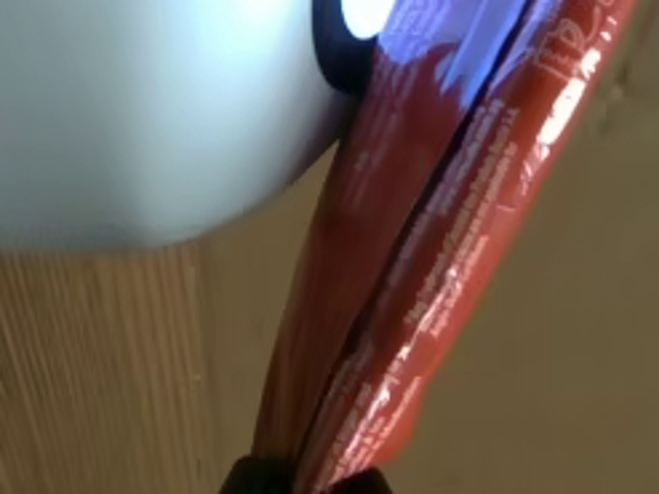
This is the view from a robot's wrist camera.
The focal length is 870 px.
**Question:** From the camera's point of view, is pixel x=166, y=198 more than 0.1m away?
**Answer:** No

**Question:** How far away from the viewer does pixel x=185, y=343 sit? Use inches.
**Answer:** Its depth is about 10in.

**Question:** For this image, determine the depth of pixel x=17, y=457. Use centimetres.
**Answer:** Somewhere near 17cm.

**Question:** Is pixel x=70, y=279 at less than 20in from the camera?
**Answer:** Yes

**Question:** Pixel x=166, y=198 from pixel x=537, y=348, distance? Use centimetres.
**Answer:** They're about 24cm apart.

